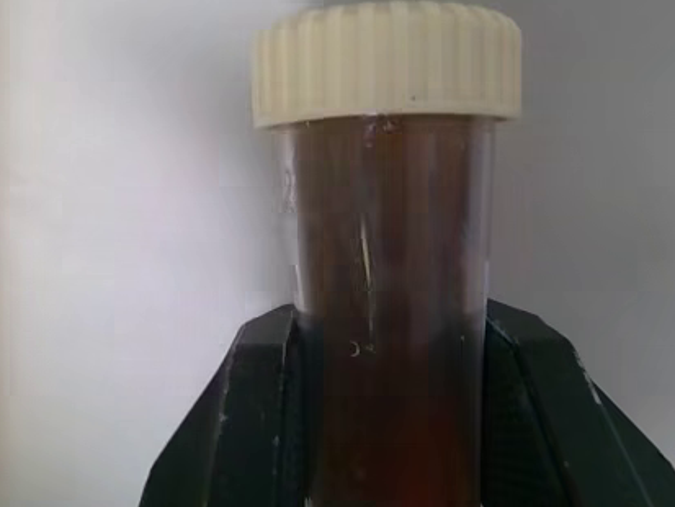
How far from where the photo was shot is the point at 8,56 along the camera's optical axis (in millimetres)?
105

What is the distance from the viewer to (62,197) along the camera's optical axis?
110mm

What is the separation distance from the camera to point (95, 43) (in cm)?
10.5

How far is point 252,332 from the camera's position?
81 millimetres

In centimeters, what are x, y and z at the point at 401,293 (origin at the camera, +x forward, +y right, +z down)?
(7.4, 0.7, 0.5)

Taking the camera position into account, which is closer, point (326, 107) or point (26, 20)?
point (326, 107)

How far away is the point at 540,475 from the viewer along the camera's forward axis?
2.56 inches

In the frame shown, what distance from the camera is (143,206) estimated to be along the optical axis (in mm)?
111

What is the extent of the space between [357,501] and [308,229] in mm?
34

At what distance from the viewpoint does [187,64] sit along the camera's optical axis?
0.347 ft

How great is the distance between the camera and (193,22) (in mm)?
104

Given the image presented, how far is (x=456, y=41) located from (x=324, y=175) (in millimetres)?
21

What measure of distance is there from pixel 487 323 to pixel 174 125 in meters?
0.06

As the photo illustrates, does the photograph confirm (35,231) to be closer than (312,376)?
No

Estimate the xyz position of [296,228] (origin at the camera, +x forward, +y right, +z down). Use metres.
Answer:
(0.080, -0.005, -0.003)

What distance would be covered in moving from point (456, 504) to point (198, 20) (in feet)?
0.27

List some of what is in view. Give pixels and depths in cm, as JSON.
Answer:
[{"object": "brown tube", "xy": [386, 282], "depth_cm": 7.4}]
